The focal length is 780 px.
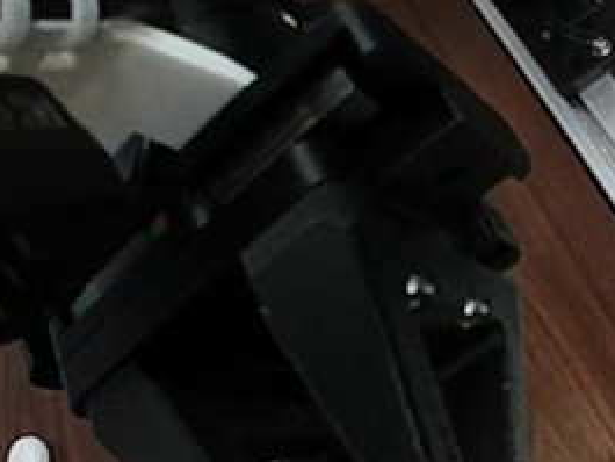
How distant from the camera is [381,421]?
0.362 ft

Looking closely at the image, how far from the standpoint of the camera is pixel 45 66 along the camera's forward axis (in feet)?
0.331

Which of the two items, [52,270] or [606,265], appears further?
[606,265]

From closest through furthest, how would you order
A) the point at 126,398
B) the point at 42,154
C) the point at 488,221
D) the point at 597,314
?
1. the point at 42,154
2. the point at 126,398
3. the point at 488,221
4. the point at 597,314

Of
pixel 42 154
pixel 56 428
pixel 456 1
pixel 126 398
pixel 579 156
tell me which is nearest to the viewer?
pixel 42 154

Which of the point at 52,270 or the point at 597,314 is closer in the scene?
the point at 52,270

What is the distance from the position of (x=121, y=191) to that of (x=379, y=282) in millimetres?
39

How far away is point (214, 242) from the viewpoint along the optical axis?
0.415ft

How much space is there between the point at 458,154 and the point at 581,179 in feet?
0.956

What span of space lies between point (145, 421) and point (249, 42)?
0.259 ft

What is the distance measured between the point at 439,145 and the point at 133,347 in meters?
0.063

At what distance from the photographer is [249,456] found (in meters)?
0.133

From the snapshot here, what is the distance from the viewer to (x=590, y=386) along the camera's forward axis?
1.159ft

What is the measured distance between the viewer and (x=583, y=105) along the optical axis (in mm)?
417

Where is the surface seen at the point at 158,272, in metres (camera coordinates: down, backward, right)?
(0.007, -0.133, -0.025)

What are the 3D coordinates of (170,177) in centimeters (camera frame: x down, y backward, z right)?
(-0.9, -13.5, -2.4)

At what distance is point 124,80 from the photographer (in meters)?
0.115

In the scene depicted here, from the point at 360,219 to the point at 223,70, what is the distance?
0.119 ft

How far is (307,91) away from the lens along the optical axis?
0.127 metres

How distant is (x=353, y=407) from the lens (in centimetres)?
11.2

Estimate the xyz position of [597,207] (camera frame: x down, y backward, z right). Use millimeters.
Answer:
(-13, -387, 151)

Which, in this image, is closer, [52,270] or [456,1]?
[52,270]

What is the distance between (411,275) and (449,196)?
0.026m
